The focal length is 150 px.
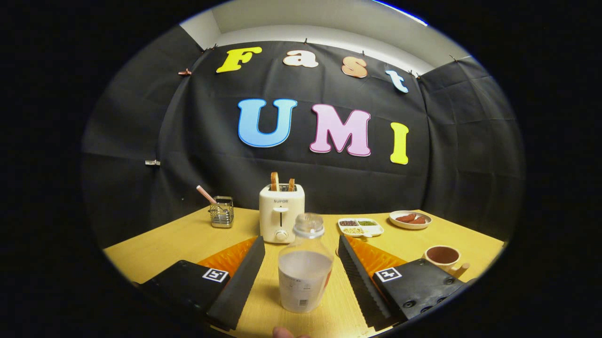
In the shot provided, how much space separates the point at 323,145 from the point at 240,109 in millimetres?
506

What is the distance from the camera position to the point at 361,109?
0.825 meters

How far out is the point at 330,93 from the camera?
79.2cm

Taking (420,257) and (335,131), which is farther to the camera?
(335,131)

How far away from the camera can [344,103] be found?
0.805 m

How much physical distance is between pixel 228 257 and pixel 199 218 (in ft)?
1.728

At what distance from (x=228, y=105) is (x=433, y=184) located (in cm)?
155.0

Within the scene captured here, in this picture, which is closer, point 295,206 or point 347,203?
point 295,206

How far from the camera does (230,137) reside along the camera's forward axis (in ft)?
2.313

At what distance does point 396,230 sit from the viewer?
468 mm

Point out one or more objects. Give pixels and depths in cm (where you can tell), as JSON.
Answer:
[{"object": "wire basket", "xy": [222, 212]}, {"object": "cup", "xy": [442, 257]}, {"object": "wooden table", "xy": [178, 241]}, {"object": "clear plastic bottle", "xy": [304, 265]}, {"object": "white toaster", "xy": [281, 211], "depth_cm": 36.8}]

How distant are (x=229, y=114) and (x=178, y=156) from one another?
16.11 inches

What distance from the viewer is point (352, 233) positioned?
432 mm

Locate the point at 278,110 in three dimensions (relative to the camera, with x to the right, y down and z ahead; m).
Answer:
(-0.145, -0.396, 0.742)

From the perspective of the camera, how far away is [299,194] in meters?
0.402

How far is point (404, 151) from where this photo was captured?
2.913 ft

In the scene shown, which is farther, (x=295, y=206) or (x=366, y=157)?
(x=366, y=157)

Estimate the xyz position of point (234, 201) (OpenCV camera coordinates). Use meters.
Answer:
(-0.360, 0.156, 0.718)
